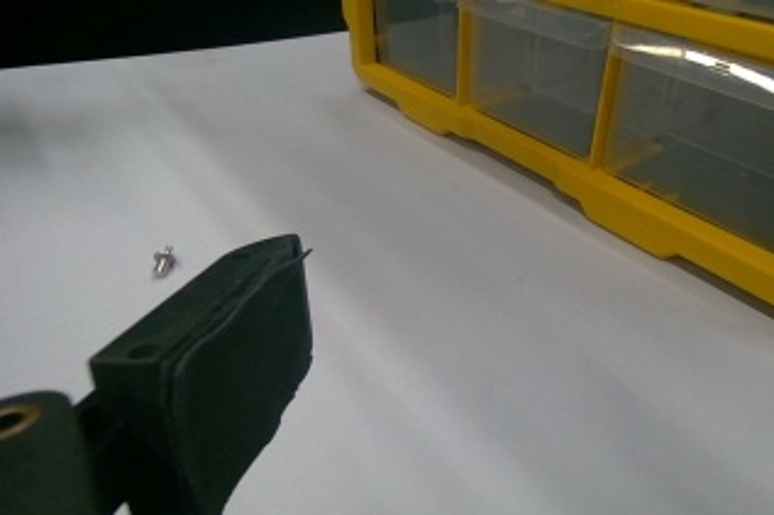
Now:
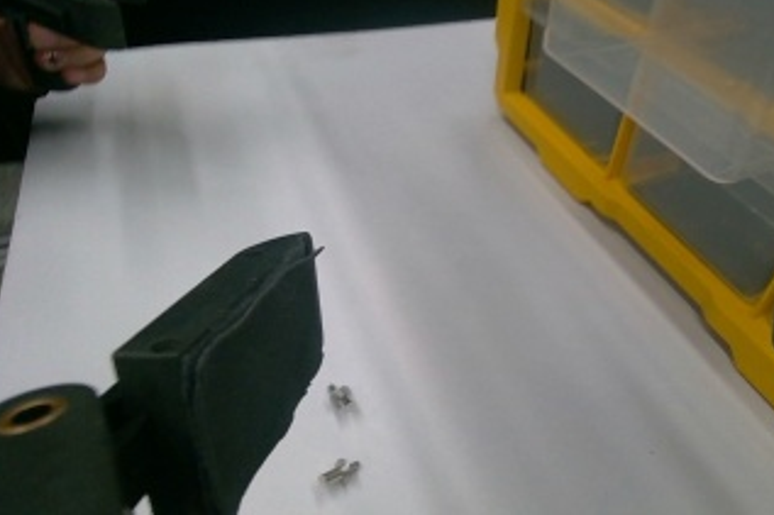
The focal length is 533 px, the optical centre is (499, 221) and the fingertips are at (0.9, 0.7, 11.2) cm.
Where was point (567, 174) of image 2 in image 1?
[426, 113]
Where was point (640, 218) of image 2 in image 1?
[491, 127]
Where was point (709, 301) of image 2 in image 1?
[556, 171]
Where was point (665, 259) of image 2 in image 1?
[517, 154]
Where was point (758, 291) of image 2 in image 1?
[588, 147]
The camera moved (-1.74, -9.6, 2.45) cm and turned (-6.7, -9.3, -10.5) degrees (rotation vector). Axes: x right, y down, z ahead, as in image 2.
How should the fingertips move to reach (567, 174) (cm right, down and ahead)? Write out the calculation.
In image 1: (426, 113)
Lens distortion: small
Without the rotation = (426, 113) rotated by (6.7, 9.3, 10.5) degrees = (539, 43)
Shift in y = 43 - 174 = -131 px
Pixels from centre = 43 - 221 = -178 px
Depth = (focal length * move down - pixels from centre * move ahead) / shift = (533 * (-9.6) - (-178) * 2.45) / (-131) = (-5116.8 - (-436.1)) / (-131) = -4680.7 / (-131) = 35.7 cm
Right of the camera = (x - centre x) * depth / focal length = (567 - 499) * 35.7 / 533 = 4.6 cm
Down from the camera = (y - centre y) * depth / focal length = (174 - 221) * 35.7 / 533 = -3.1 cm
From the fingertips = (right, down, depth) - fingertips = (4.6, -3.1, 35.7) - (0.9, 0.7, 11.2) = (3.7, -3.8, 24.5) cm
Between the fingers? no
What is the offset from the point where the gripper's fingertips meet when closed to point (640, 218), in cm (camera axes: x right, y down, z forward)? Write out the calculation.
In image 1: (491, 127)
Lens distortion: small
Without the rotation = (491, 127) rotated by (6.7, 9.3, 10.5) degrees = (603, 68)
Shift in y = 68 - 218 = -150 px
Pixels from centre = 68 - 221 = -153 px
Depth = (focal length * move down - pixels from centre * move ahead) / shift = (533 * (-9.6) - (-153) * 2.45) / (-150) = (-5116.8 - (-374.85)) / (-150) = -4741.95 / (-150) = 31.6 cm
Right of the camera = (x - centre x) * depth / focal length = (640 - 499) * 31.6 / 533 = 8.4 cm
Down from the camera = (y - centre y) * depth / focal length = (218 - 221) * 31.6 / 533 = -0.2 cm
From the fingertips = (right, down, depth) - fingertips = (8.4, -0.2, 31.6) - (0.9, 0.7, 11.2) = (7.5, -0.9, 20.4) cm
Between the fingers? no
